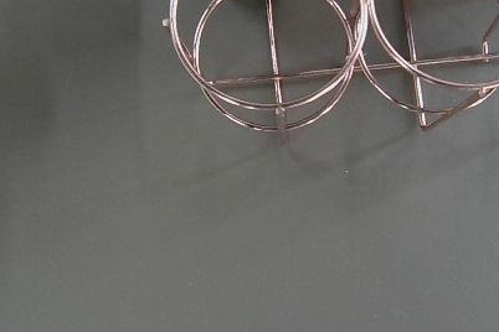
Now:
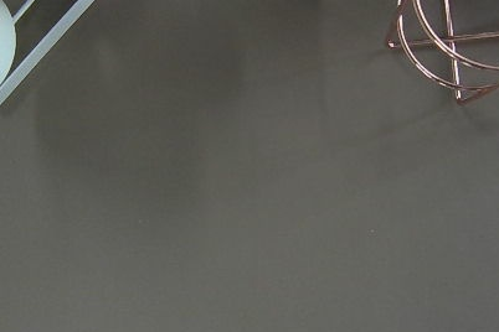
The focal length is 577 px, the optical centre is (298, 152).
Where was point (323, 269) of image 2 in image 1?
[135, 326]
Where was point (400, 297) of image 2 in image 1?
out of view
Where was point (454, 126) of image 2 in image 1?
[280, 169]
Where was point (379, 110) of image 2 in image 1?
[200, 152]
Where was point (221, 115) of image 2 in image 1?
[29, 157]
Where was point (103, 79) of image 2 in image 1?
out of view
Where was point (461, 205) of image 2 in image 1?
[286, 253]
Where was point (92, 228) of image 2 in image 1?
out of view
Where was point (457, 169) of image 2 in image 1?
[282, 214]
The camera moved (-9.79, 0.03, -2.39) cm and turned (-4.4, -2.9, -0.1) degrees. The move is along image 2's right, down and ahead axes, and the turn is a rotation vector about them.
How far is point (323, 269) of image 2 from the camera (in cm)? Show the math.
In image 1: (135, 326)
Lens distortion: small
Corrected for the turn = (135, 326) rotated by (4.4, 2.9, 0.1) degrees = (169, 277)
Disparity in x = 169 − 323 = -154 px
Pixels from centre = 169 − 298 = -129 px
Depth = (focal length × move right − pixels from centre × move ahead) / disparity = (577 × (-9.79) − (-129) × (-2.39)) / (-154) = (-5648.83 − 308.31) / (-154) = -5957.14 / (-154) = 38.7 cm
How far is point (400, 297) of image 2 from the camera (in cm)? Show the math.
In image 1: out of view, so can't triangulate
Depth by eye ≈ 38.5 cm
